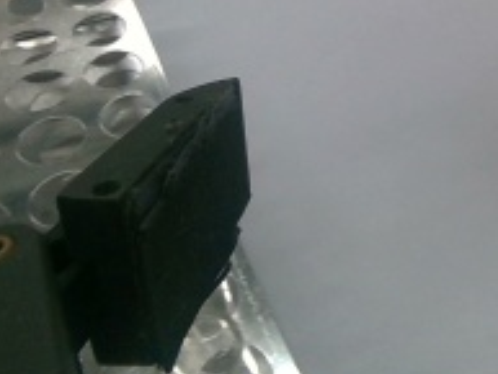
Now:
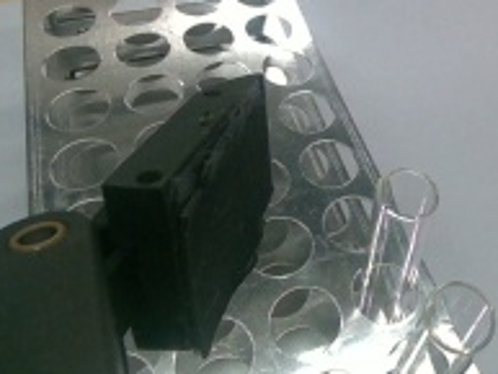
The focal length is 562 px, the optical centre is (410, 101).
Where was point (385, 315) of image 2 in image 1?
hidden
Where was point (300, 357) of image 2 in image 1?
hidden
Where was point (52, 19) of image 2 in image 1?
out of view
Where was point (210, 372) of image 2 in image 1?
out of view
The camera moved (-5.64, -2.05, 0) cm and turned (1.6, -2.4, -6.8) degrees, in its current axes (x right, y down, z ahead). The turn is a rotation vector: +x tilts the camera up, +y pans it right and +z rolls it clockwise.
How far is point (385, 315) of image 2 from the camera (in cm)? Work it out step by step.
Same point in image 1: hidden, so can't triangulate
Estimated depth ≈ 15.3 cm
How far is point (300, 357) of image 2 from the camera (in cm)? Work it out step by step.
Same point in image 1: hidden, so can't triangulate
Estimated depth ≈ 14.2 cm
